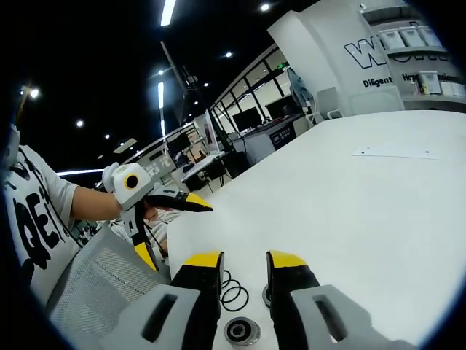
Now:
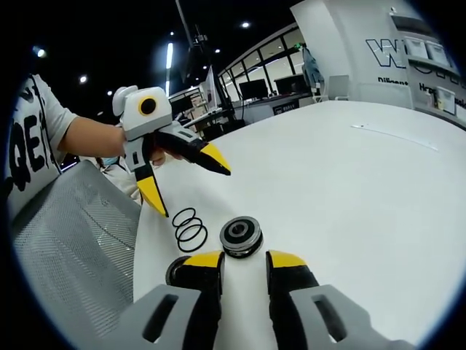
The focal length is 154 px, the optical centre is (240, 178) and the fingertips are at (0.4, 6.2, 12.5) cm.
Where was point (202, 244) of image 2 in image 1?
[244, 305]
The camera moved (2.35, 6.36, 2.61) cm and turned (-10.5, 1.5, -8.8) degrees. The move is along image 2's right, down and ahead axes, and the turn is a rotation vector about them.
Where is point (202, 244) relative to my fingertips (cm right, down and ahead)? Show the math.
Same point in image 1: (244, 305)
Lens distortion: large, but it has little effect on this depth
With the camera's turn undone = (244, 305) rotated by (10.5, -1.5, 8.8) degrees = (225, 263)
Disparity in x = 225 − 202 = 23 px
Pixels from centre = 225 − 240 = -15 px
Depth = (focal length × move right − pixels from centre × move ahead) / disparity = (154 × 2.35 − (-15) × 2.61) / 23 = (361.9 − (-39.15)) / 23 = 401.05 / 23 = 17.4 cm
Right of the camera ≈ -4.8 cm
Down from the camera ≈ 8.1 cm
Offset = (right, down, depth) − fingertips = (-4.8, 8.1, 17.4) − (0.4, 6.2, 12.5) = (-5.2, 1.9, 4.9) cm
Between the fingers? no
